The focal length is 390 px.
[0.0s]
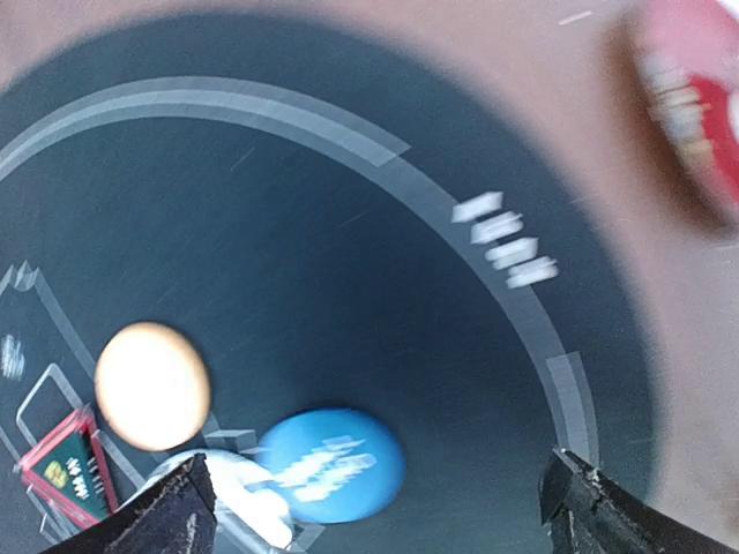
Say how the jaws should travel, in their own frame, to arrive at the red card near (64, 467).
0.141 meters left / 0.041 meters down / 0.013 meters forward
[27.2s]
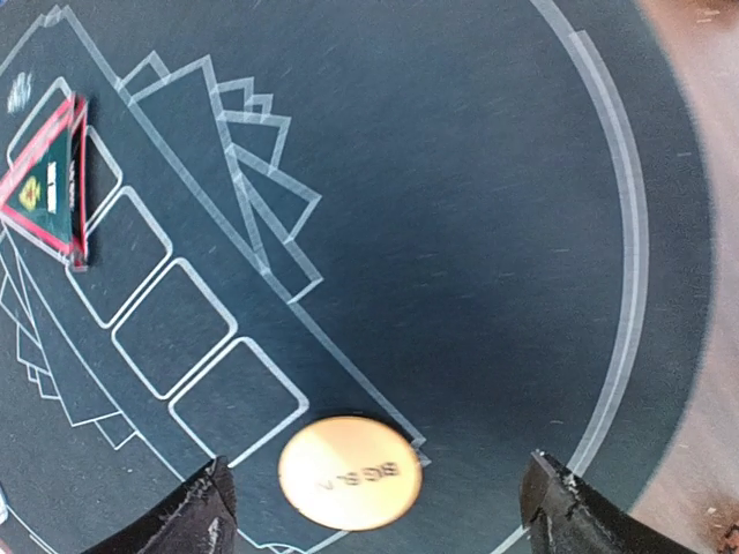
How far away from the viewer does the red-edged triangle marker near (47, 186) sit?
approximately 0.117 meters
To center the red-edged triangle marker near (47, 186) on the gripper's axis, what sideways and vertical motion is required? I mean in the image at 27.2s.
0.135 meters left / 0.073 meters up
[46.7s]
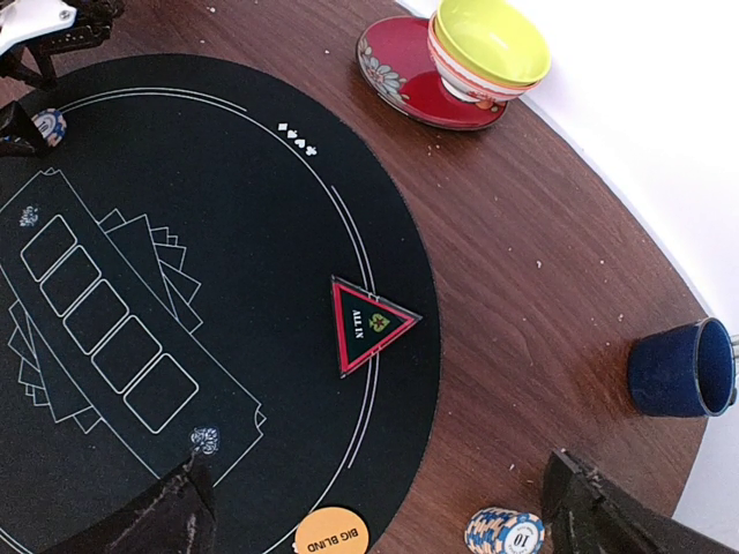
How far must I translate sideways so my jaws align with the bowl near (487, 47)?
0.106 meters right
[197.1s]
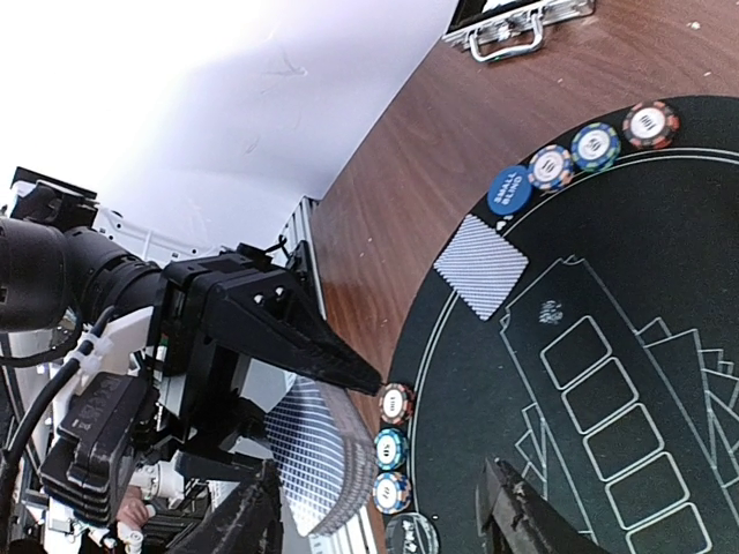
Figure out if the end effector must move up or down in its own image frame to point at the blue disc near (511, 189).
up
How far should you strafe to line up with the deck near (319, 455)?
0.024 meters left
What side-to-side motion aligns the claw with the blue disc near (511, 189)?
0.116 meters right
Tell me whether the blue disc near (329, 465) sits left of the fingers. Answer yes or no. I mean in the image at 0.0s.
yes
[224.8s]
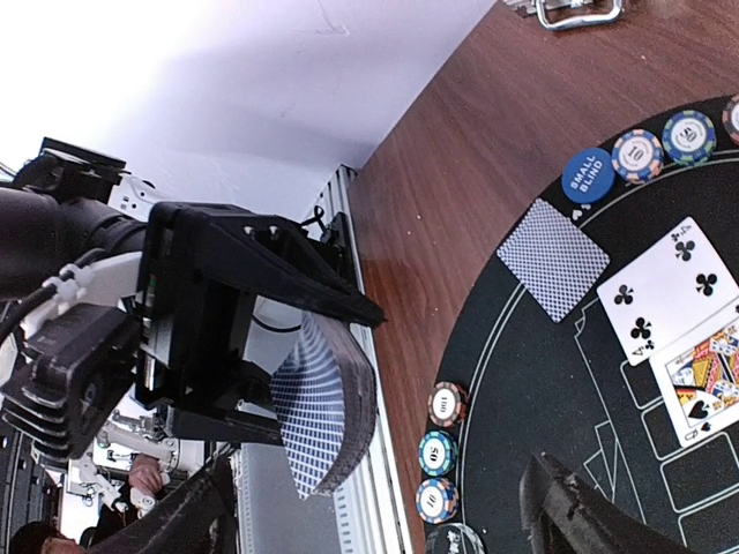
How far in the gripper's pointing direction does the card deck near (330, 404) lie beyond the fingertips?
approximately 0.034 meters
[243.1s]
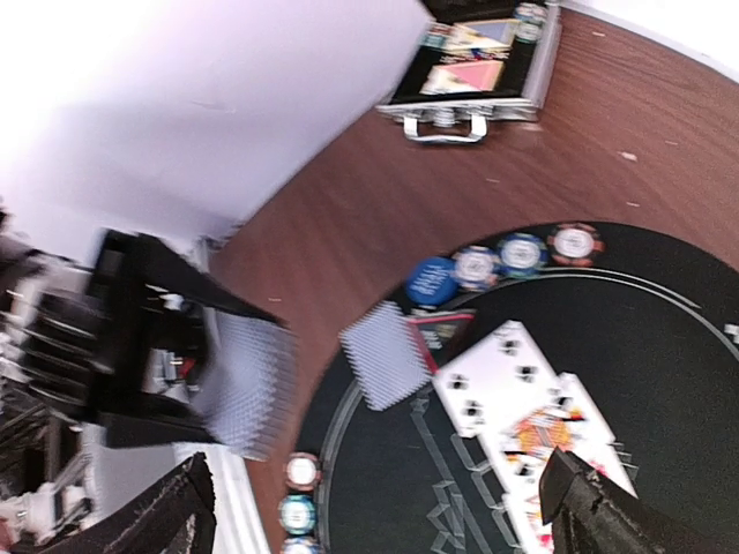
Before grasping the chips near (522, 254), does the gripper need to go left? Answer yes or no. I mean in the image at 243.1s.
no
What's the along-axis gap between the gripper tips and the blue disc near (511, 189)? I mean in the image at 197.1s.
approximately 0.264 meters
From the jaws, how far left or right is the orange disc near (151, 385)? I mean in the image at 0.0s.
0.085 meters left
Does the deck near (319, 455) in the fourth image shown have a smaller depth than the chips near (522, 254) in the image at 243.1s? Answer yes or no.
yes
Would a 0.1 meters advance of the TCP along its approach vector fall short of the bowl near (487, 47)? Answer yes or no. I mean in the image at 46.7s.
yes
